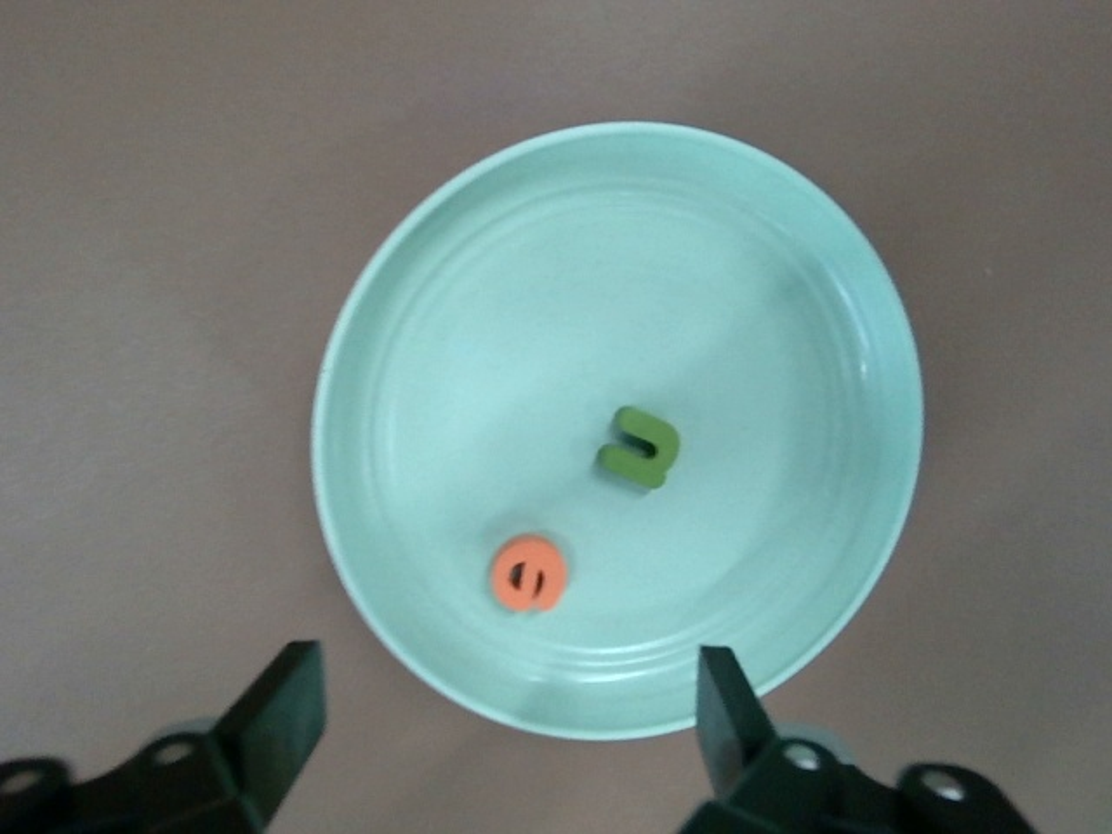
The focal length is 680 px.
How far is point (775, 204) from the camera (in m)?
0.214
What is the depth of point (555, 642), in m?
0.238
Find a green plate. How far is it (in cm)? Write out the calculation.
Location: (657, 270)
Opposite edges: (617, 124), (617, 737)
Span in the image = 737 − 124 = 613 px
Physical span ≈ 20.0 cm
Distance from the camera = focal length × physical span ÷ span in the image = 680 × 20.0 ÷ 613 = 22.2 cm
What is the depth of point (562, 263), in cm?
21.8
